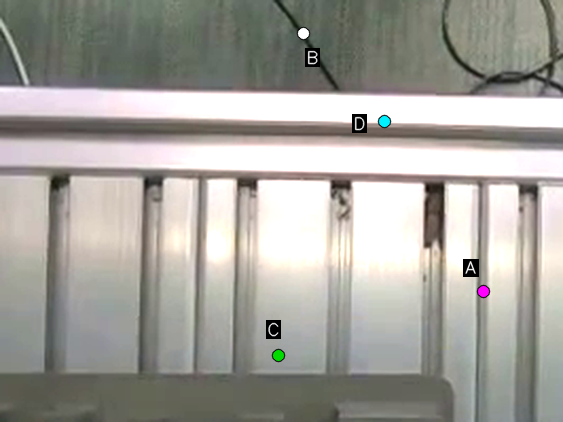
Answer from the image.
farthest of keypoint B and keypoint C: keypoint B
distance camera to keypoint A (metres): 0.349
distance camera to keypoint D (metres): 0.362
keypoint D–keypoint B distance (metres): 0.921
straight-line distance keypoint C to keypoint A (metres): 0.091
